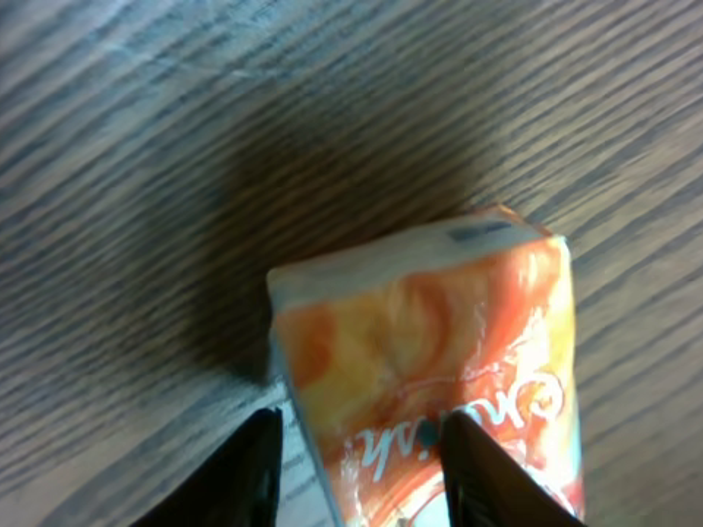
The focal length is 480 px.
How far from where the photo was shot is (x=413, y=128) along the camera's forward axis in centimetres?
9.3

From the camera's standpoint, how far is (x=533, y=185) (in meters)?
0.101

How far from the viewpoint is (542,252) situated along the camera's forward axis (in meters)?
0.081

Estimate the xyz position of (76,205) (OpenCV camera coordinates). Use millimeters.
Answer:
(-51, -11, 89)

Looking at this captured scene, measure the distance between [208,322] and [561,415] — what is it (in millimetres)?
73

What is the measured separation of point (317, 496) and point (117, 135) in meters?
0.095

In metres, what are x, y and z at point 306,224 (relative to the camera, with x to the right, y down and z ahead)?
(-0.009, -0.008, 0.097)

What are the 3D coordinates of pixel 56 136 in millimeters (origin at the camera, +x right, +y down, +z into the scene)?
(-52, -22, 85)

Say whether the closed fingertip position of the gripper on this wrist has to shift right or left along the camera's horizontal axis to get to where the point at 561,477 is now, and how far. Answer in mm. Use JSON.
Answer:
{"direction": "right", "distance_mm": 40}

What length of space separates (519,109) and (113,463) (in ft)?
0.384

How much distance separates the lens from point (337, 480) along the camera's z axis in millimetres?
86

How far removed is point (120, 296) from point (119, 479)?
0.149 feet

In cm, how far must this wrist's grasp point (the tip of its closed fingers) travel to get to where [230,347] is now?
3.4

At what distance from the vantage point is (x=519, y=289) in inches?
3.22

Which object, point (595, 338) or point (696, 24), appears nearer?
point (696, 24)

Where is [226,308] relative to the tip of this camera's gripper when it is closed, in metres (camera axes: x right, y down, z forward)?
(-0.029, -0.025, 0.005)

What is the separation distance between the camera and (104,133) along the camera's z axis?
3.39 inches

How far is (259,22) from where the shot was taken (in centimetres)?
8.4

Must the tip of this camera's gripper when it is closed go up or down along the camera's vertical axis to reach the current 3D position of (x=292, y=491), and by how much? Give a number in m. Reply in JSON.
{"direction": "down", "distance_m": 0.022}

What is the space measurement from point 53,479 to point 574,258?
0.420 feet

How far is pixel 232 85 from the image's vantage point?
0.283 ft

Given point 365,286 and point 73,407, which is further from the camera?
point 73,407

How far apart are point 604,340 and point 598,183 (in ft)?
0.133

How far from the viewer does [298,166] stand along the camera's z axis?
0.304 feet
